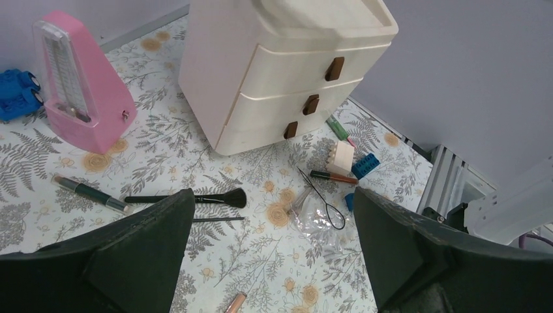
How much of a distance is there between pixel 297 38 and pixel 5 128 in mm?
471

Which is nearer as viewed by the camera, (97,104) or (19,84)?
(97,104)

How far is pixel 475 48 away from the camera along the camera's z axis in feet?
1.874

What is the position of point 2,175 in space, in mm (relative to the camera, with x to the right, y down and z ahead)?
(-399, 23, 402)

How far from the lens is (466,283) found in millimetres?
60

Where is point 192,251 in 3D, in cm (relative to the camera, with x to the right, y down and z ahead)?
(-13.3, 14.2, 43.3)

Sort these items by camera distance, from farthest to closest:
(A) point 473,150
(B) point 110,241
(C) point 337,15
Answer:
(A) point 473,150 > (C) point 337,15 > (B) point 110,241

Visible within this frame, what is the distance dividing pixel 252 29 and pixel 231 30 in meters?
0.046

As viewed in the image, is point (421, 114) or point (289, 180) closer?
point (289, 180)

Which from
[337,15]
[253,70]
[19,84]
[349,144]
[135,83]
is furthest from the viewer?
[349,144]

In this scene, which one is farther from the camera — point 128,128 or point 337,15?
point 128,128

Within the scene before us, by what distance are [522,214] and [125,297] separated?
461mm

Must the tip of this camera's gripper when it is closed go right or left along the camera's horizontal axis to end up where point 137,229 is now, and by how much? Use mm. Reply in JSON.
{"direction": "left", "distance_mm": 43}

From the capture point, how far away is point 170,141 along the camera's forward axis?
509 mm

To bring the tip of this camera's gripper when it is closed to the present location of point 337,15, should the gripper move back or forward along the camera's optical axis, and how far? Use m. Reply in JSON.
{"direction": "forward", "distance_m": 0.234}

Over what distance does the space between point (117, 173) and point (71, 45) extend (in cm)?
20.3

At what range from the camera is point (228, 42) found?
35.2 centimetres

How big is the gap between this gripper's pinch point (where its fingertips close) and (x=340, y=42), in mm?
271

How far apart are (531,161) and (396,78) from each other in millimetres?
370

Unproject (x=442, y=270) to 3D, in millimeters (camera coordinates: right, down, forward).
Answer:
(41, 28, 69)

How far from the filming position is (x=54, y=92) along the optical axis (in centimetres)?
38.1

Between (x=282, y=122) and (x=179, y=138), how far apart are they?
0.195 meters

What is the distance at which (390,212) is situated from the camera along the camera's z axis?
4.08 inches

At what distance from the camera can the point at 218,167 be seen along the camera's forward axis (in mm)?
513

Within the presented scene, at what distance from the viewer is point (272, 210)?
0.506 meters

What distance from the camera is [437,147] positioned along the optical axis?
74.1 cm

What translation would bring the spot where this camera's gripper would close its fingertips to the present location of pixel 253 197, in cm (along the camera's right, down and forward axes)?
(-4.2, 4.9, 35.7)
